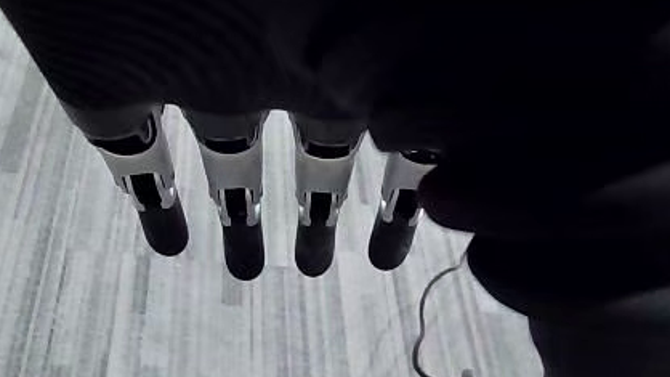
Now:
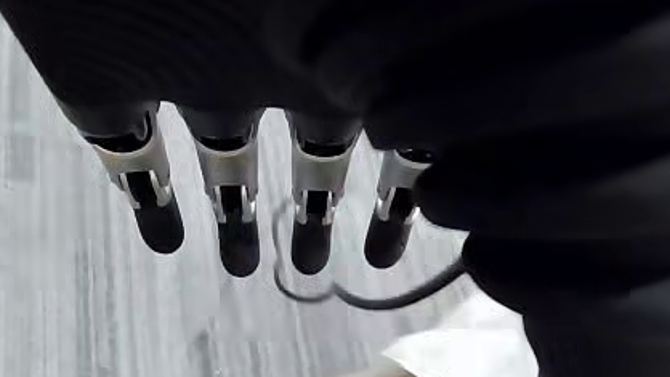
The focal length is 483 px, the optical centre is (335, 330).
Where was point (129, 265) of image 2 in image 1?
[326, 375]
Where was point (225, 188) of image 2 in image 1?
on the gripper
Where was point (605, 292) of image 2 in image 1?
on the gripper
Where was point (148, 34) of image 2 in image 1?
on the gripper
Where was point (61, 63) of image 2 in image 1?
on the gripper
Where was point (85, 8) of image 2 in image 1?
on the gripper
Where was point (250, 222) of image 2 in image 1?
on the gripper
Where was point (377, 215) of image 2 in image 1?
on the gripper
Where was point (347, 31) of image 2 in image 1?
on the gripper
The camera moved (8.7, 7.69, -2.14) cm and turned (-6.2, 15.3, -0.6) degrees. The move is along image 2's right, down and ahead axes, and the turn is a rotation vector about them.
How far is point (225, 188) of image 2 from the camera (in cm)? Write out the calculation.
Match in image 1: it moves with the camera, so can't triangulate
Depth by eye ≈ 15.8 cm
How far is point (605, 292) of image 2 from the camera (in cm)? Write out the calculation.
Match in image 1: it moves with the camera, so can't triangulate
Depth by eye ≈ 6.0 cm
